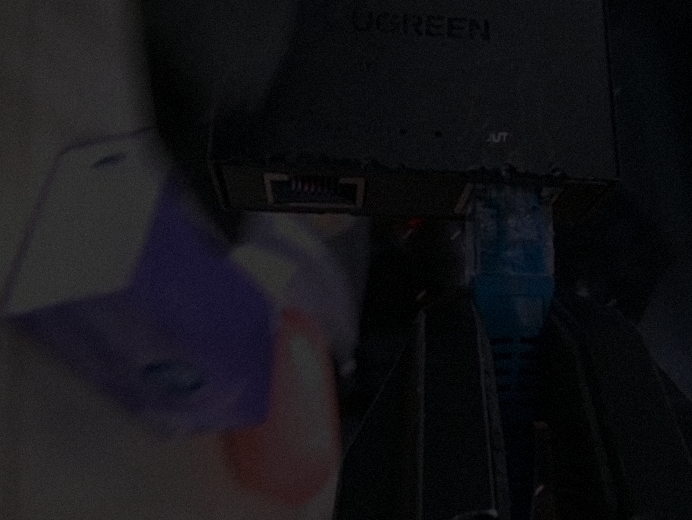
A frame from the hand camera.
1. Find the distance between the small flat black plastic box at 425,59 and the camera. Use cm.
10.5
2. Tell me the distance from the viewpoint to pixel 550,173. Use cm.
9.9
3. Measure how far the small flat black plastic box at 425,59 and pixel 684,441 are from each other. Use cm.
6.7
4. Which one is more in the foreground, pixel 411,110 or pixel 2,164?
pixel 411,110
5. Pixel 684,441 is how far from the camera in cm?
6.3
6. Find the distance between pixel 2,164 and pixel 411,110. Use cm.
26.1
